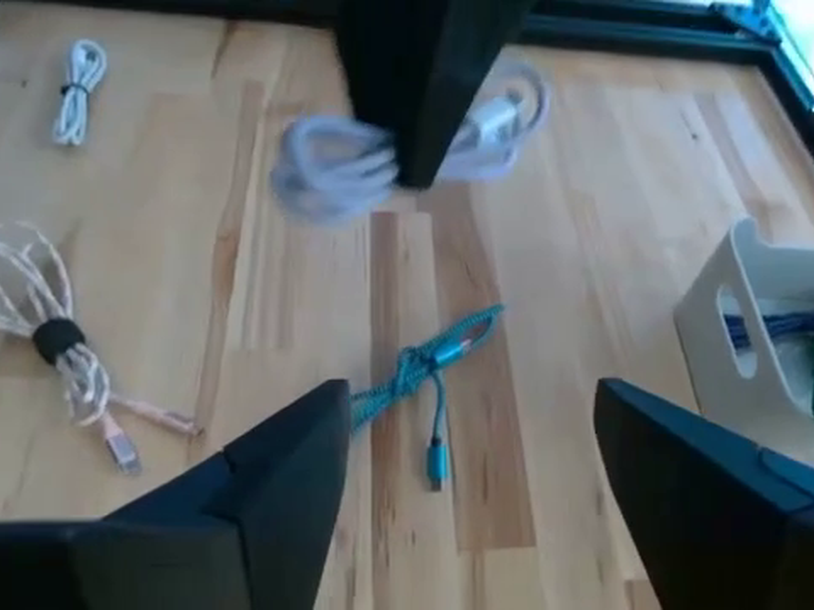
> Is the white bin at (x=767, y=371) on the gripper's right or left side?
It's right for the white bin at (x=767, y=371).
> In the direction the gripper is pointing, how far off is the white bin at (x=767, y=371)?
Roughly 15.8 centimeters ahead of the tips.
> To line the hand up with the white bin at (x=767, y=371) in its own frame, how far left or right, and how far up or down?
Move 16.4 centimeters right and 7.7 centimeters down.
